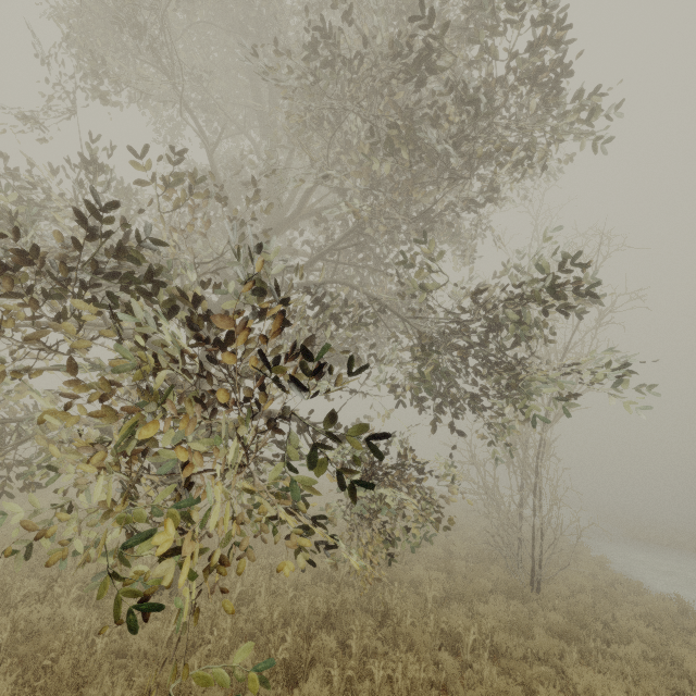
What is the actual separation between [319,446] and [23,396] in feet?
19.2

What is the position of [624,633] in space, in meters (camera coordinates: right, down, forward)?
(6.42, 6.63, 8.08)

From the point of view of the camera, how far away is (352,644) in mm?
5801

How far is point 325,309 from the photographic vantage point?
5.45 m

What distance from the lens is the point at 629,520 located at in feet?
112

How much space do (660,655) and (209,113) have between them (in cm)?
1701

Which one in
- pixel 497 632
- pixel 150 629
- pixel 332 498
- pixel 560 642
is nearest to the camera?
pixel 150 629

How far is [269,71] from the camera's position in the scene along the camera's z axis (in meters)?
5.23

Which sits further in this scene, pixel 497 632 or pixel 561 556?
pixel 561 556

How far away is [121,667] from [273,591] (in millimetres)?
2999

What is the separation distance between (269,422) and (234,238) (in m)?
1.54

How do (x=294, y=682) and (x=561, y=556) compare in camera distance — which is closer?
(x=294, y=682)

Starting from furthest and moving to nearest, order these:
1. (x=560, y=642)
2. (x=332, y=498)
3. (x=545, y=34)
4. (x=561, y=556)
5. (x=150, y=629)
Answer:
1. (x=332, y=498)
2. (x=561, y=556)
3. (x=560, y=642)
4. (x=150, y=629)
5. (x=545, y=34)

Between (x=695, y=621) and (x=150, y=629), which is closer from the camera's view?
(x=150, y=629)

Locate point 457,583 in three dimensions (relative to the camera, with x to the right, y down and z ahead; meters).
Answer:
(2.96, 6.37, 9.42)

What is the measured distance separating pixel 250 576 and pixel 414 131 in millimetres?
9036

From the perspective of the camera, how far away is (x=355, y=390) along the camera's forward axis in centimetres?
629

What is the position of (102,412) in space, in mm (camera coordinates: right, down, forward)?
(-2153, 568, 3055)

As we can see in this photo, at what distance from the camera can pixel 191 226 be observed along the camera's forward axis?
4.68m

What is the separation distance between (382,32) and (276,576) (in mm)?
10804

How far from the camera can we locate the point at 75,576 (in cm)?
653

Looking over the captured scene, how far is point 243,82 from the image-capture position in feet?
30.3
